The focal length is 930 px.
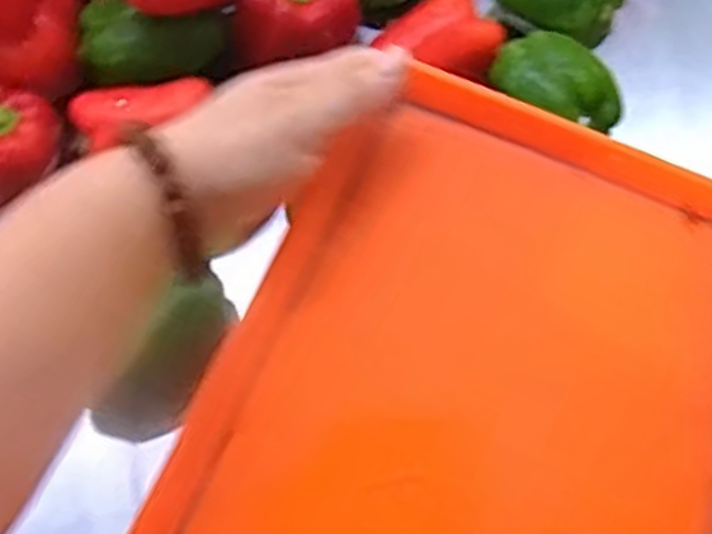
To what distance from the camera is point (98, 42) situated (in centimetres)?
64.6

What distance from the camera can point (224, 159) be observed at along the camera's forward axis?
1.195ft

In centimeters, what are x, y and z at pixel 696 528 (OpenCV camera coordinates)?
(13.5, 10.3, 36.2)

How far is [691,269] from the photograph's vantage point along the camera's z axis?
38.4cm

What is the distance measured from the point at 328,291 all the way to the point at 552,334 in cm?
9.7

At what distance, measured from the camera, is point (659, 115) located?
67.0 cm

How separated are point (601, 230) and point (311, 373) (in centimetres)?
13.7

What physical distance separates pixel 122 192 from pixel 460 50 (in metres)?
0.332

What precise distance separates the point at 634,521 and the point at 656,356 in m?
0.067

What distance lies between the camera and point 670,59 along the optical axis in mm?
692

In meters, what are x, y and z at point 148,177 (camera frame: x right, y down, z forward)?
(-0.074, -0.035, 0.361)

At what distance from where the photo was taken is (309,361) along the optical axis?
1.310ft

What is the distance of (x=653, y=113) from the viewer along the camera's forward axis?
66.8cm

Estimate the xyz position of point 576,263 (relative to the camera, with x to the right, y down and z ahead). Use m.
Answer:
(0.097, -0.002, 0.396)

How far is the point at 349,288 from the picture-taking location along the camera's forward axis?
1.323 feet

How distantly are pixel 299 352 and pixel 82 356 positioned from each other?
83mm

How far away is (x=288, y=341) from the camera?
0.400 metres

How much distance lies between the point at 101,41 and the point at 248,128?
320mm
